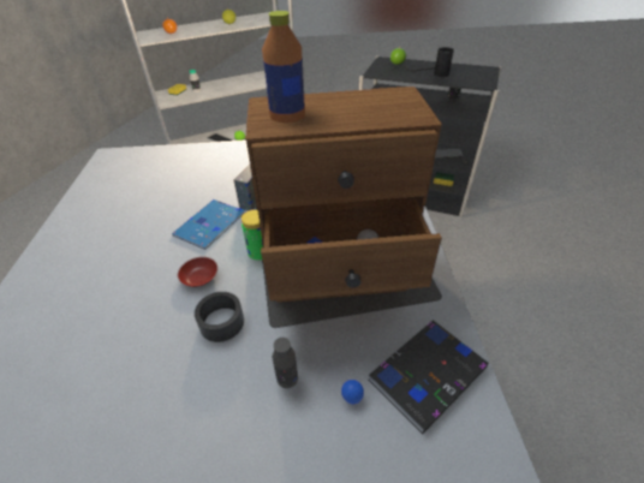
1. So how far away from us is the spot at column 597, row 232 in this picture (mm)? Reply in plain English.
Close to 2081 mm.
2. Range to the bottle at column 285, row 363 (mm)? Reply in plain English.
Around 673 mm.
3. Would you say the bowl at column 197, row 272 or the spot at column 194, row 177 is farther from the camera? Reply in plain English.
The spot at column 194, row 177 is the more distant one.
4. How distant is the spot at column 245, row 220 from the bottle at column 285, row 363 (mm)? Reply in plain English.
Around 364 mm, point to point.
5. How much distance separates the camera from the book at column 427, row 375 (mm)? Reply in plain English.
Maybe 724 mm.
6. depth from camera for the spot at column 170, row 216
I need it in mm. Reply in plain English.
Roughly 1112 mm from the viewpoint.
